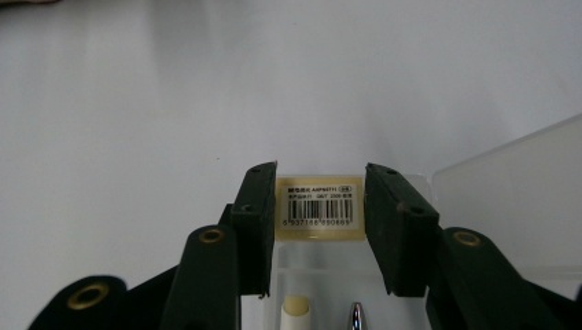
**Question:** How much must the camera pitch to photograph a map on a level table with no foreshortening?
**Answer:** 21°

